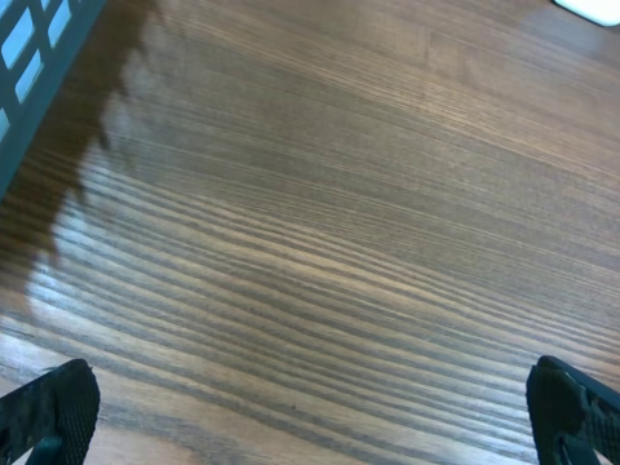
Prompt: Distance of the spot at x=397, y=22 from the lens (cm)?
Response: 35.8 cm

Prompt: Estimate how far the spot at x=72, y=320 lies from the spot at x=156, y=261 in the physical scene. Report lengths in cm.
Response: 4.9 cm

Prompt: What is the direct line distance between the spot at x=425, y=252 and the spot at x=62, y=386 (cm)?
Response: 22.8 cm

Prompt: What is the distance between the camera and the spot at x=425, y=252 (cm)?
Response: 27.2 cm

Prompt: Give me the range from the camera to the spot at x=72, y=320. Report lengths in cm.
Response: 20.7 cm

